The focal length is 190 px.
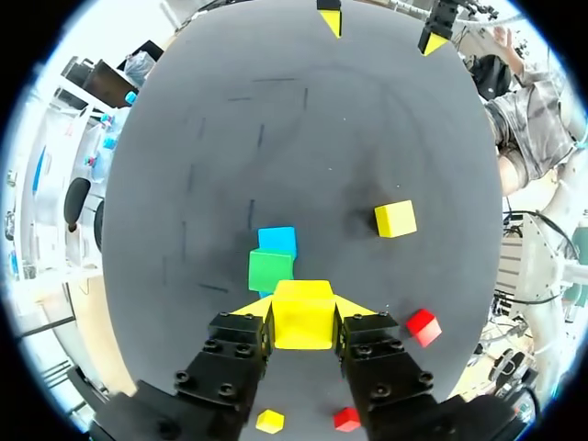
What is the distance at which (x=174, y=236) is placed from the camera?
7.82 inches

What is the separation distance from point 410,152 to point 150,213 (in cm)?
34.2

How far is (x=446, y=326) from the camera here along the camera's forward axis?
0.606 feet

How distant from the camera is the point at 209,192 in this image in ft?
0.654

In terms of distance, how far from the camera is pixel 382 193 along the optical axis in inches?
7.65

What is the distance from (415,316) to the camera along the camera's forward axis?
184 mm

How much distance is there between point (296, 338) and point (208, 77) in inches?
13.51

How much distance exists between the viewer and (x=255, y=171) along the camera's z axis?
19.9 centimetres

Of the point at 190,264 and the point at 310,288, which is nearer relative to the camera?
the point at 310,288

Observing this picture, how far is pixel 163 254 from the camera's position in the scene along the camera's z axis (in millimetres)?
198

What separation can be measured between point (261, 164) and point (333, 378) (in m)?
0.274

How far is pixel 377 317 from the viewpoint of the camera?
0.078 m

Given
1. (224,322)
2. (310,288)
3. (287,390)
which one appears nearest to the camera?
(224,322)

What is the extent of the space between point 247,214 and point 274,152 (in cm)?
7.4

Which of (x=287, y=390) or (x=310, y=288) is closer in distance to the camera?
(x=310, y=288)

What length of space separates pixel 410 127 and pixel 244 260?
25.5 cm

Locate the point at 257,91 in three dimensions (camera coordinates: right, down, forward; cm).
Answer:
(-5.9, -17.3, 20.4)

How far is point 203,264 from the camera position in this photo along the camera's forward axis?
197mm

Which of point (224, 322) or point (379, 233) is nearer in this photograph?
point (224, 322)

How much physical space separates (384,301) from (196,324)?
0.230 m

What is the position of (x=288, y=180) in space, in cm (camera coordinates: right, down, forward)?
(-1.5, -4.6, 19.8)

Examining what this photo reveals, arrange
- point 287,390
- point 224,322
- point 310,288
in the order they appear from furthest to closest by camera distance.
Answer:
1. point 287,390
2. point 310,288
3. point 224,322

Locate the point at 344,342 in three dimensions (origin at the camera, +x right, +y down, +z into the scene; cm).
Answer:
(1.8, 5.3, 7.4)
